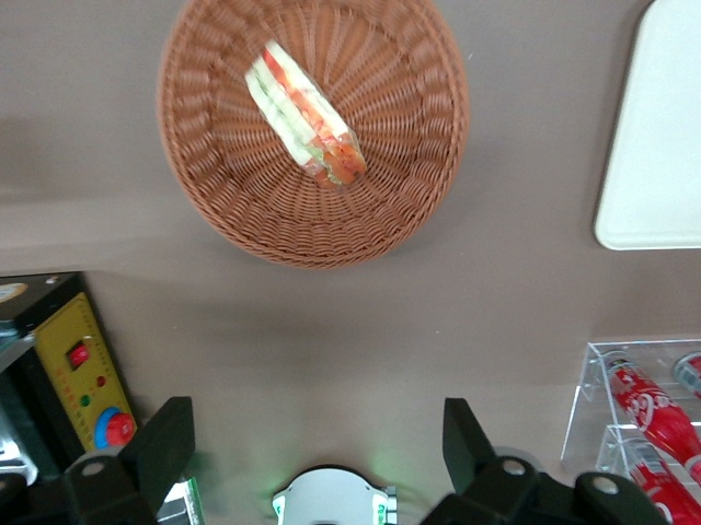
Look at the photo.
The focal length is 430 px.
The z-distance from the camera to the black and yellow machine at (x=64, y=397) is 0.48 m.
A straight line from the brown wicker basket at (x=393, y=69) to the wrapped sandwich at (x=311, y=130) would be 0.14 m long.
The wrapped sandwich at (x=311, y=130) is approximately 0.05 m in width.
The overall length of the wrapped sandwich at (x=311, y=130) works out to 0.15 m.
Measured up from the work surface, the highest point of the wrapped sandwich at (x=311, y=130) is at 0.13 m.
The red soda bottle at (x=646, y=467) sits 0.50 m from the camera.
